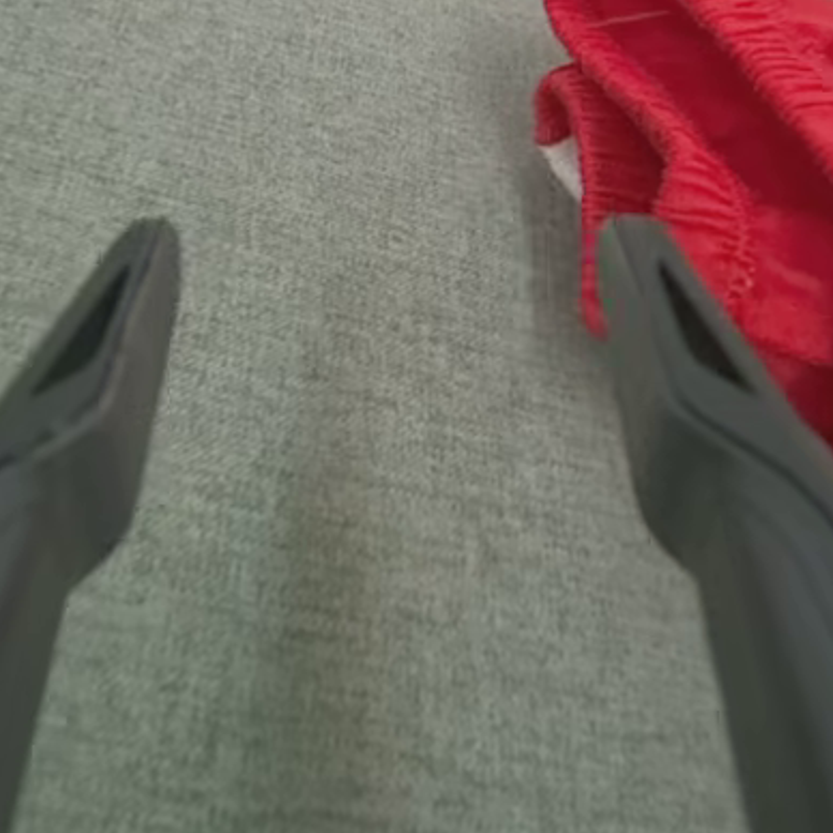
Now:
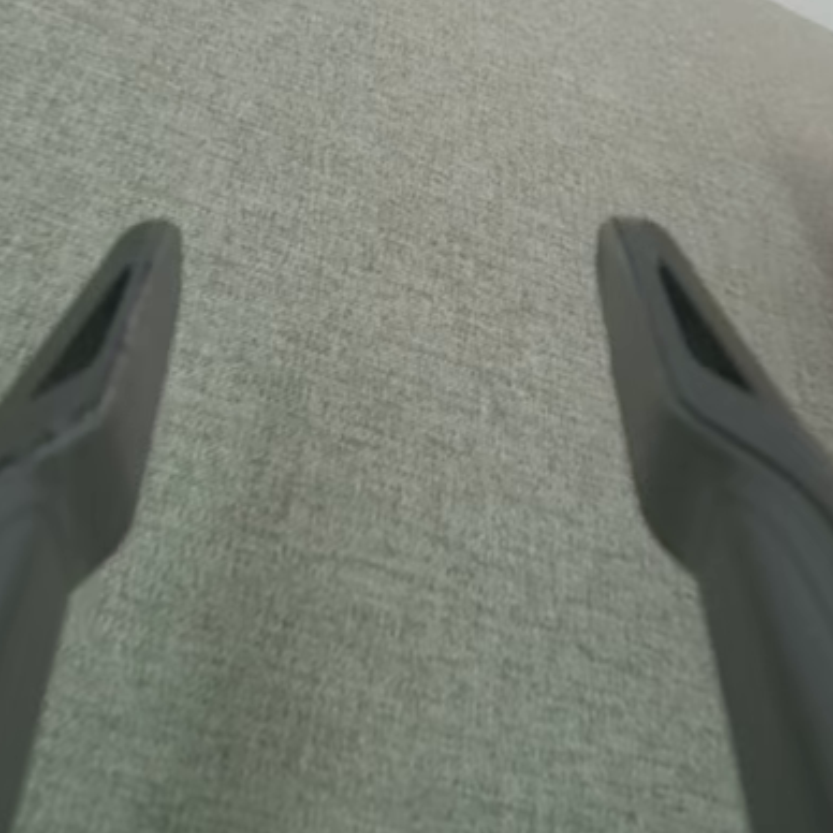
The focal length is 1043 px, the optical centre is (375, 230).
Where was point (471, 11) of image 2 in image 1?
[429, 4]
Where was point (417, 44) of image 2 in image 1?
[365, 54]
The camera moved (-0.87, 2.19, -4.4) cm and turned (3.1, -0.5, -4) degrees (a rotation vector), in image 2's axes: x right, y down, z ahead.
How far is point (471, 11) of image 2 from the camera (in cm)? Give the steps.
Same point in image 1: (429, 4)
Lens distortion: small
With the camera's turn undone = (429, 4) rotated by (-3.1, 0.5, 4) degrees = (451, 67)
Shift in y = 67 − 11 = 56 px
Pixels from centre = 67 − 230 = -163 px
Depth = (focal length × move down − pixels from centre × move ahead) ÷ shift = (1043 × 2.19 − (-163) × (-4.4)) ÷ 56 = (2284.17 − 717.2) ÷ 56 = 1566.97 ÷ 56 = 28.0 cm
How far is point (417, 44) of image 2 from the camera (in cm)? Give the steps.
Same point in image 1: (365, 54)
Lens distortion: small
With the camera's turn undone = (365, 54) rotated by (-3.1, 0.5, 4) degrees = (384, 112)
Shift in y = 112 − 44 = 68 px
Pixels from centre = 112 − 230 = -118 px
Depth = (focal length × move down − pixels from centre × move ahead) ÷ shift = (1043 × 2.19 − (-118) × (-4.4)) ÷ 68 = (2284.17 − 519.2) ÷ 68 = 1764.97 ÷ 68 = 26.0 cm
